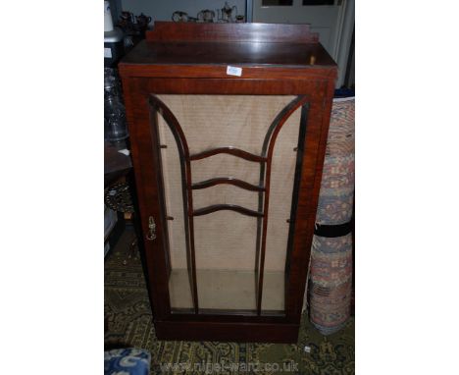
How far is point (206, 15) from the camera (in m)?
2.518
